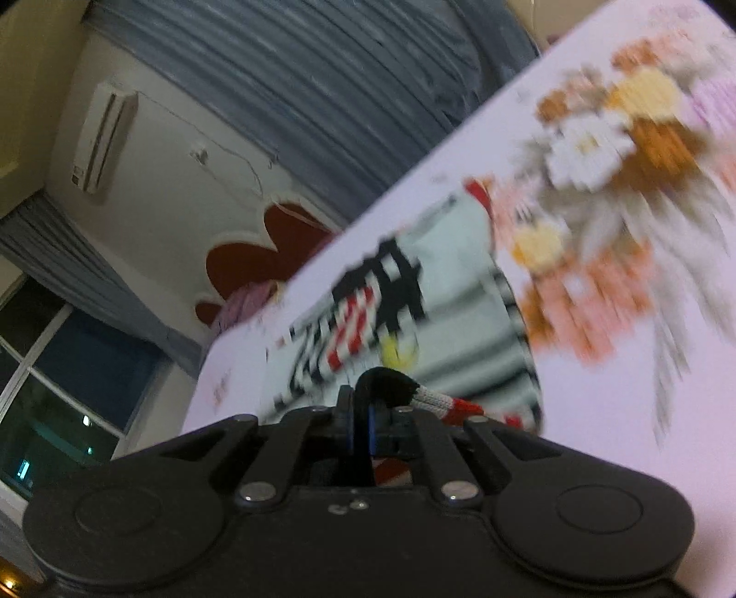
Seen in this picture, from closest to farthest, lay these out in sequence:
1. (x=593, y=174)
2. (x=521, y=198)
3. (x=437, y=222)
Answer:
1. (x=593, y=174)
2. (x=521, y=198)
3. (x=437, y=222)

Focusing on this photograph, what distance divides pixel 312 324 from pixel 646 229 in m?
0.54

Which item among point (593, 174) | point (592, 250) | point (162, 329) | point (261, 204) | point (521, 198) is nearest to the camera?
point (592, 250)

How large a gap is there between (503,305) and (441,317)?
0.07 metres

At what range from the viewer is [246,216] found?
2.02 meters

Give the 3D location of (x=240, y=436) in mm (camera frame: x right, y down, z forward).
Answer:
(-31, 31, 79)

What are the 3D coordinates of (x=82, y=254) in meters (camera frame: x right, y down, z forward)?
(-2.254, -0.480, 2.031)

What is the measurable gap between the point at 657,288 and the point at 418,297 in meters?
0.27

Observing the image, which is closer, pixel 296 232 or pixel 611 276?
pixel 611 276

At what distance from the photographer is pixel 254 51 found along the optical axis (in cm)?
128.1

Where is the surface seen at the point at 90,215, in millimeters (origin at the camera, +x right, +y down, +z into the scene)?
(-2242, -813, 2059)

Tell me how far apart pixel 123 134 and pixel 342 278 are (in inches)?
85.72

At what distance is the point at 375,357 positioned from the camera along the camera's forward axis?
15.77 inches

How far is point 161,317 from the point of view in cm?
242.4

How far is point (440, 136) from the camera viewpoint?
1506mm

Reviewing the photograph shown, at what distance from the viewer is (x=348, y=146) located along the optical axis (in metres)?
1.61

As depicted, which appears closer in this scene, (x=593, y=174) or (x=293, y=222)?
(x=593, y=174)

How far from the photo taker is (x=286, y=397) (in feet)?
1.72

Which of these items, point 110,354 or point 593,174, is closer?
point 593,174

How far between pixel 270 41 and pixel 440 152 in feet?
4.38

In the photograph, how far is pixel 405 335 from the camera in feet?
1.24

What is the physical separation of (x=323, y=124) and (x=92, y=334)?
2241 millimetres

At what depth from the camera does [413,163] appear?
1627 mm
